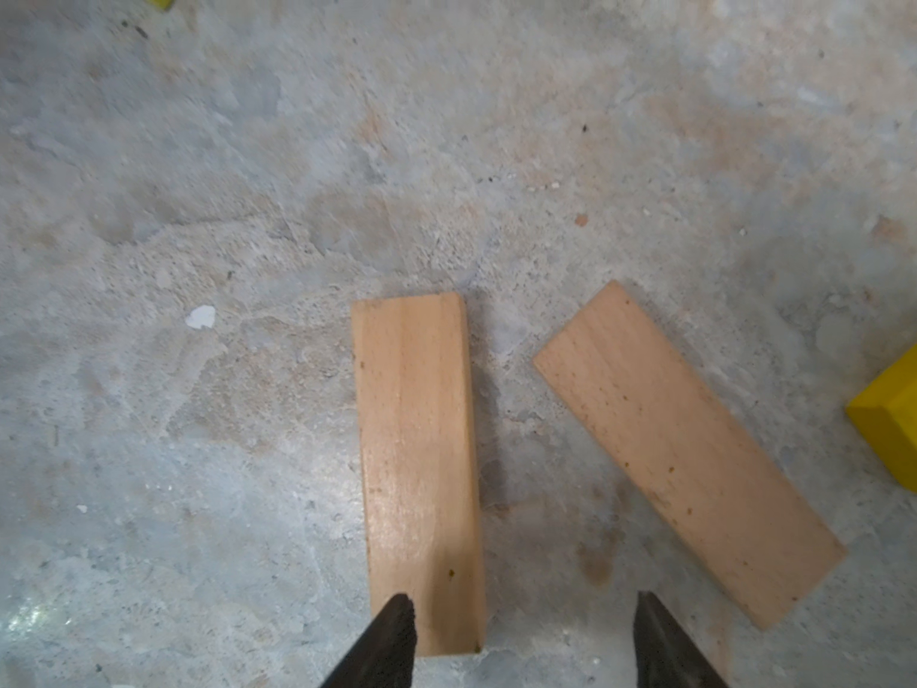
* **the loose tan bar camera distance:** 11 cm
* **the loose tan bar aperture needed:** 3 cm
